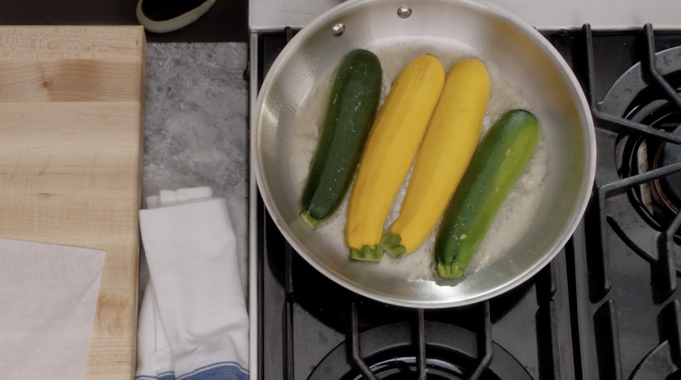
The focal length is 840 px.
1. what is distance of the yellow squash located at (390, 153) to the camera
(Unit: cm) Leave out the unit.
71
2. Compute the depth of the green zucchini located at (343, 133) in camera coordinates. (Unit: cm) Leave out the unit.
71
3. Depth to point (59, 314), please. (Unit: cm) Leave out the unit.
73
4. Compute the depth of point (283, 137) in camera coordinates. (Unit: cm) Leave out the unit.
74
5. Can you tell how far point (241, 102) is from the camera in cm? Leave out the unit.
83
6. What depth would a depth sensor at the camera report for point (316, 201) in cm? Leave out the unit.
70
